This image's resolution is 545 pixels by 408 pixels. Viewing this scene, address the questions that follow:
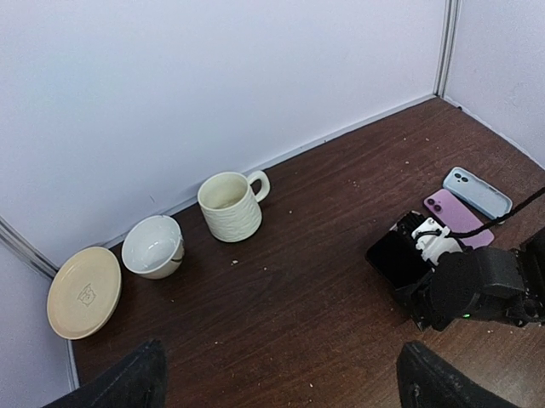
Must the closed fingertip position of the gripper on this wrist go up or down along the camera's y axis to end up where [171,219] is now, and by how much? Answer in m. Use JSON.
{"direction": "up", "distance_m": 0.042}

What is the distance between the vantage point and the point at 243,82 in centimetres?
49.8

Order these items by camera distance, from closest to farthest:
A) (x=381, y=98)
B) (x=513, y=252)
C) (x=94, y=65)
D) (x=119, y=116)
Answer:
(x=513, y=252), (x=94, y=65), (x=119, y=116), (x=381, y=98)

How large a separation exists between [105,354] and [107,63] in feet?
1.580

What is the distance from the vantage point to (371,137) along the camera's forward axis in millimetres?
646

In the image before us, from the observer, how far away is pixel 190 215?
56.5 centimetres

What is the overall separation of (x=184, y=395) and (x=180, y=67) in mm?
518

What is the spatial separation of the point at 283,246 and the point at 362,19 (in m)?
0.507

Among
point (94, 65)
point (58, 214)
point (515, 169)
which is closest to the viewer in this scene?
point (94, 65)

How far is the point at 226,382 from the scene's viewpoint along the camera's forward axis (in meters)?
0.352

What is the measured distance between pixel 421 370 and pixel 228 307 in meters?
0.387

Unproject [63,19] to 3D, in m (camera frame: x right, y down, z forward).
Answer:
(-0.319, -0.285, 0.271)

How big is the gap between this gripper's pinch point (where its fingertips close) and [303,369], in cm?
30.8

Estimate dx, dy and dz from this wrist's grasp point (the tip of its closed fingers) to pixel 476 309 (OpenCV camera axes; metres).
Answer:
(0.158, 0.026, 0.093)

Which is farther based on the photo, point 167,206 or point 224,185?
point 167,206

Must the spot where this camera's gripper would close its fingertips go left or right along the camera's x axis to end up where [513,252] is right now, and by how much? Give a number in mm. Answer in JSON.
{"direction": "right", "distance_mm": 216}

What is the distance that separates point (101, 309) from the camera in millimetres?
437

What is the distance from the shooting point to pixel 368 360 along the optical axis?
0.347 metres

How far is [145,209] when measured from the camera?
567 millimetres

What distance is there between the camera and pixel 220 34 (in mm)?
415

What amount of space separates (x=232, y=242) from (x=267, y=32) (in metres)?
0.390

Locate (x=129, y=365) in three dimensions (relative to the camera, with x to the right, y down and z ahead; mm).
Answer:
(-46, 47, 71)

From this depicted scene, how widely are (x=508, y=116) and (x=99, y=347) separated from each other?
110.1cm

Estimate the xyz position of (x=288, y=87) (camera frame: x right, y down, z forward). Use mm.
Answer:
(17, -258, 548)

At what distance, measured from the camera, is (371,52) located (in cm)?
57.7

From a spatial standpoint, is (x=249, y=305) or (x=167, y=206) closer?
(x=249, y=305)

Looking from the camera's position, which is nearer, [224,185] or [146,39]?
[146,39]
